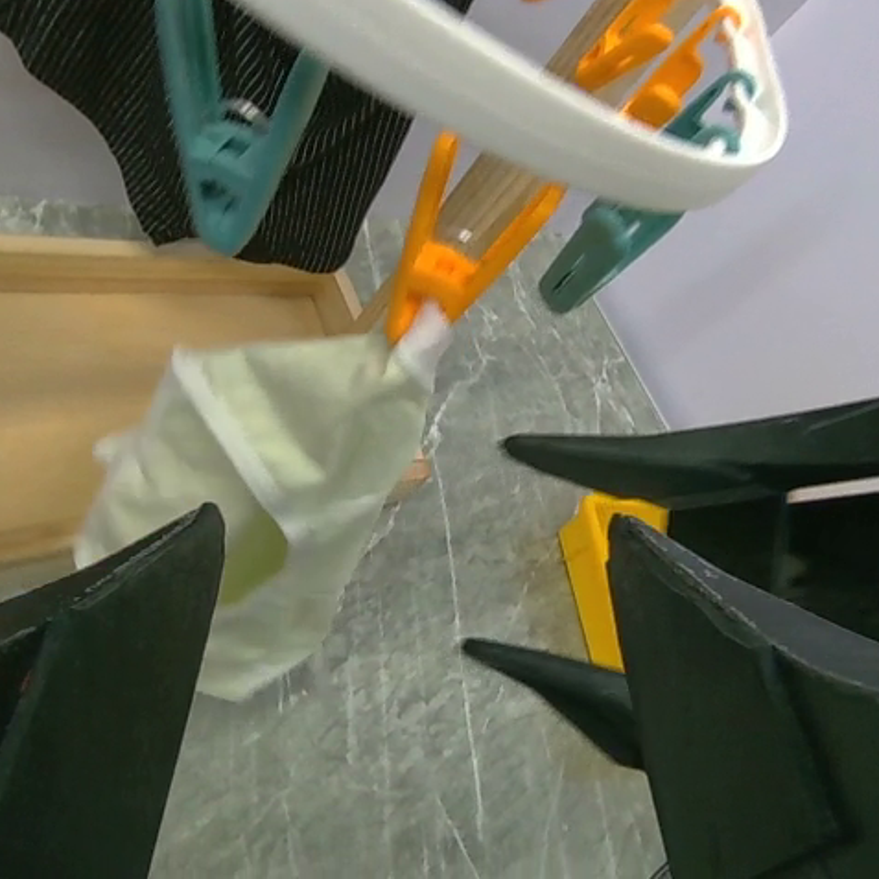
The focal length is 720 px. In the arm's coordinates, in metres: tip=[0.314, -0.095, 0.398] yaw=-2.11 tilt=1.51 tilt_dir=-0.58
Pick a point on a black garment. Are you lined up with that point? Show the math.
Black garment: at (87, 45)
Where the gripper would land if lowered straight down: (89, 793)
Gap right in the image ≈ -0.142 m
Gap up in the image ≈ 0.376 m
Image right, in the arm's axes = (cos(yaw), sin(yaw)) = (cos(-2.11), sin(-2.11)) = (-0.513, -0.858)
Image up, in the arm's axes = (-sin(yaw), cos(yaw)) = (0.858, -0.513)
Move = gap right · image right + gap up · image up = -0.142 · (-0.513, -0.858) + 0.376 · (0.858, -0.513) = (0.395, -0.071) m
Target = tip + move = (0.314, -0.095) + (0.395, -0.071) = (0.709, -0.166) m
Distance to move = √(0.395² + (-0.071)²) = 0.401 m
Lined up (within 0.02 m)? 0.401 ≥ 0.02, so no
